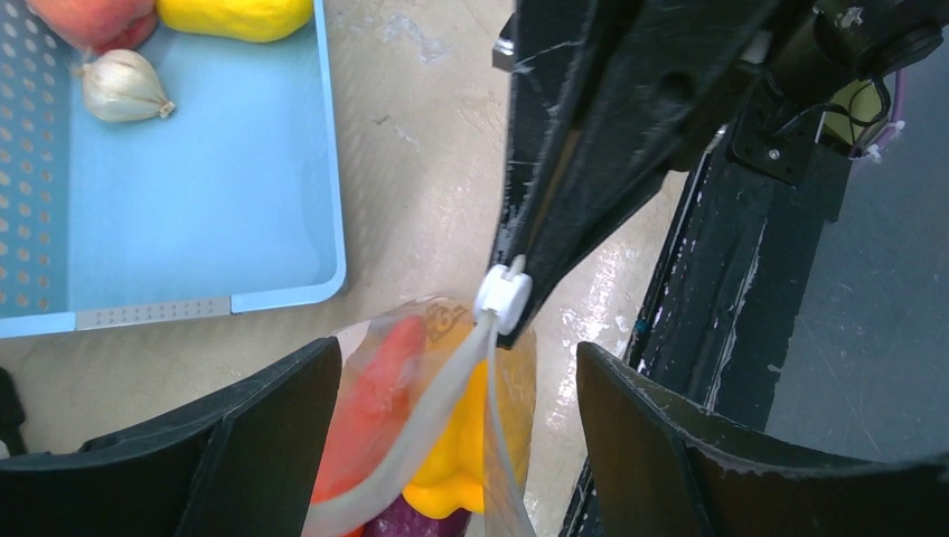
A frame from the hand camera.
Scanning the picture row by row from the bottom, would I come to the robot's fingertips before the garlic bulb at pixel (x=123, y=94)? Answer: Yes
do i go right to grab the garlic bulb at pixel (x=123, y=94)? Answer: No
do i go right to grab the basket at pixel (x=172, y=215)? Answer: No
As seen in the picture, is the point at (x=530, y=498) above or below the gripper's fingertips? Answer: Below
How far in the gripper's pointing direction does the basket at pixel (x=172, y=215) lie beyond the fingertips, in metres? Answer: 0.186 m
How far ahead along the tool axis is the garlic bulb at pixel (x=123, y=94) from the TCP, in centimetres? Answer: 23.1 cm
